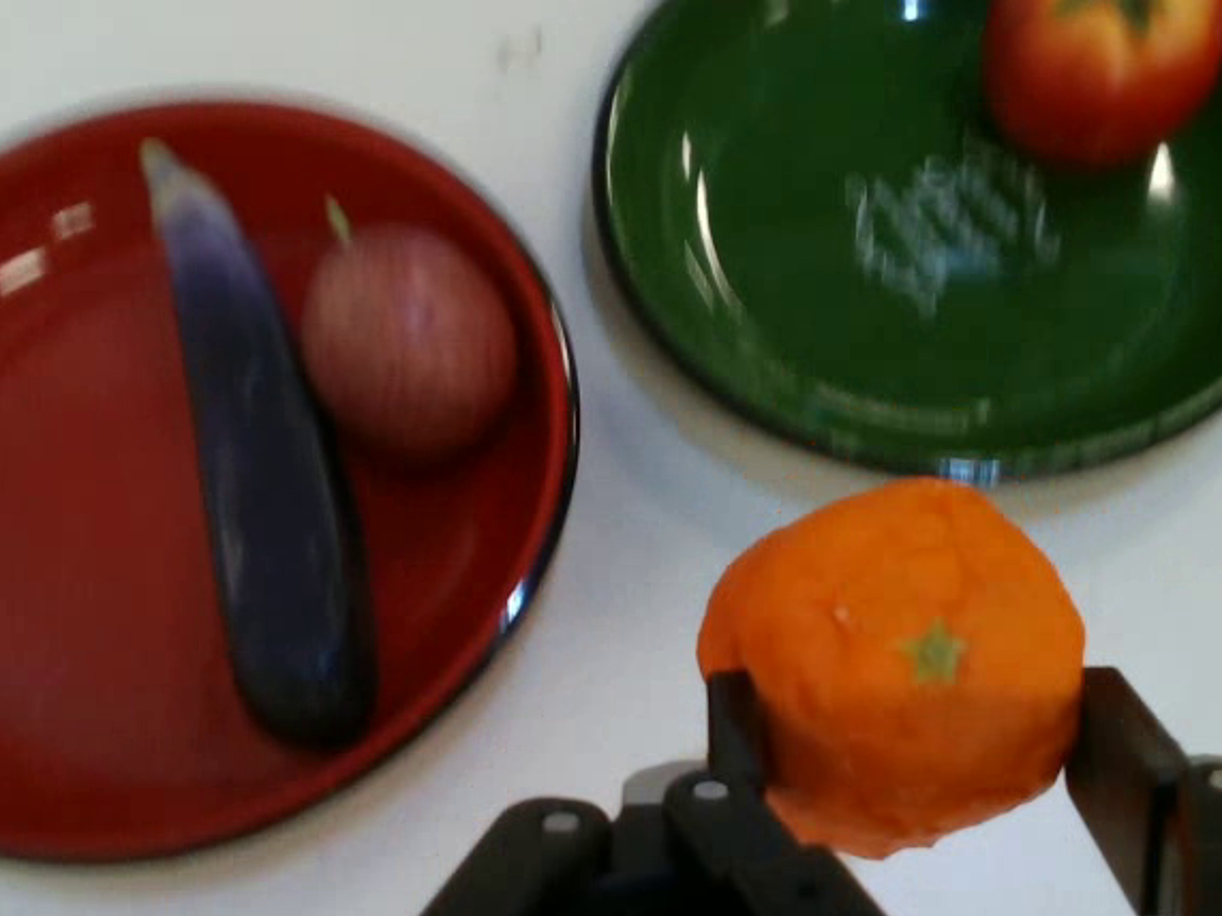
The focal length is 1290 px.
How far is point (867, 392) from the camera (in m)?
0.399
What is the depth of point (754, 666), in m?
0.178
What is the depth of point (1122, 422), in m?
0.368
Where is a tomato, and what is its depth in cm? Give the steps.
Location: (1090, 80)
Endpoints: (985, 83), (1214, 83)
Span in pixels = 1214 - 985 = 229 px
Physical span ≈ 6.7 cm
Distance from the camera = focal length · physical span / span in pixels = 1290 · 6.7 / 229 = 37.7 cm
